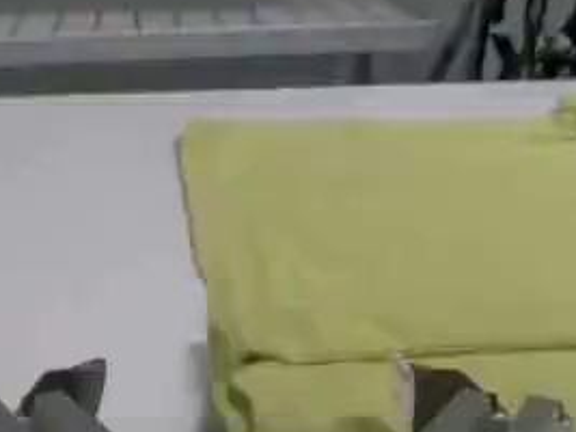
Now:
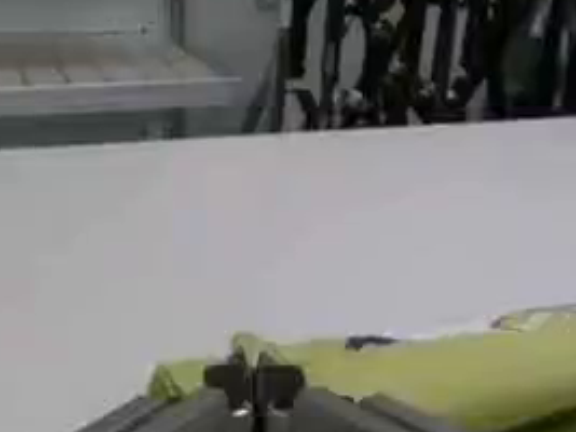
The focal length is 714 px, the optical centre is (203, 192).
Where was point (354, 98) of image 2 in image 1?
[562, 44]
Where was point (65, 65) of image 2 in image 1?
[257, 8]
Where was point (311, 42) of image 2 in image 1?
out of view
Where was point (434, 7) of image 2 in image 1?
out of view
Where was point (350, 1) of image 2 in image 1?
out of view
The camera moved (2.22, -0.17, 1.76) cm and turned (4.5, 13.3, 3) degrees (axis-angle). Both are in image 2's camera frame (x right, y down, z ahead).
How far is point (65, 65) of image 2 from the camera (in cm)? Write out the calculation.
In image 1: (257, 8)
Lens distortion: small
With the camera's turn undone = (257, 8) rotated by (-4.5, -13.3, -3) degrees = (82, 67)
Parallax in x = 82 - 65 = 17 px
Pixels from centre = 82 - 203 = -121 px
Depth = (focal length * move right - pixels from centre * move ahead) / parallax = (714 * 2.22 - (-121) * 1.76) / 17 = (1585.08 - (-212.96)) / 17 = 1798.04 / 17 = 105.8 cm
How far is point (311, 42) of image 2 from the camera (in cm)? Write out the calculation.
In image 1: out of view, so can't triangulate
Estimated depth ~ 126.7 cm
